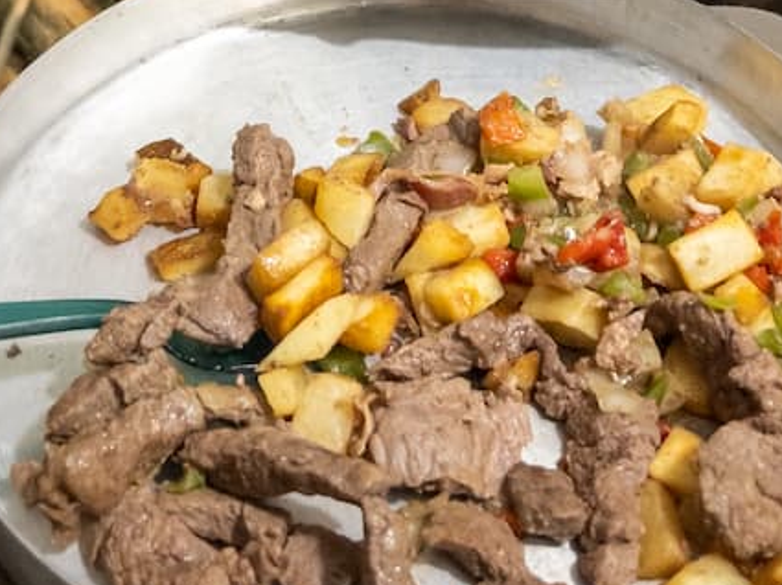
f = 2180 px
Q1. What's the overall length of the sliced meat seen at (280, 466)?
A1. about 2.0 inches

Q2. Give your best guess for how wide the sliced meat seen at (280, 466) is.
A2. about 0.6 inches

Q3. How long is the diced potato seen at (319, 330) from one end to the other?
A3. about 1.4 inches

Q4. which of the metal frying pan and the sliced meat seen at (280, 466) does the camera see from farther away
A4. the metal frying pan

